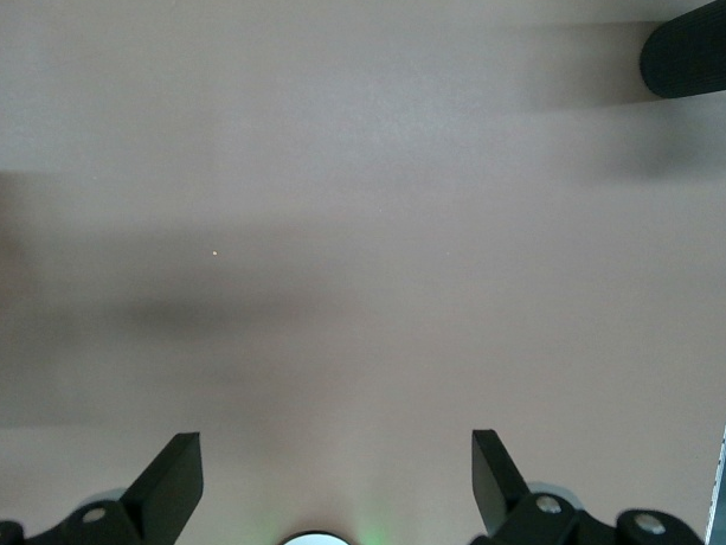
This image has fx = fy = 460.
When you look at this photo, can you tell me which of the two, the black ribbed cylinder near 696,56 or the point at 441,337, is positioned farther away from the camera that took it? That would be the point at 441,337.
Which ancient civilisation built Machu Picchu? Machu Picchu was built by the Inca.
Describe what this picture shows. A mostly bare, pale grey surface with soft shadows is seen past two black gripper fingers at the bottom, with part of a dark ribbed object at the top right.
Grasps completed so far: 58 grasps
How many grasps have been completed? 58 grasps
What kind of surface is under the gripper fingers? A plain, pale grey surface
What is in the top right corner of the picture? A dark, ribbed, rounded object
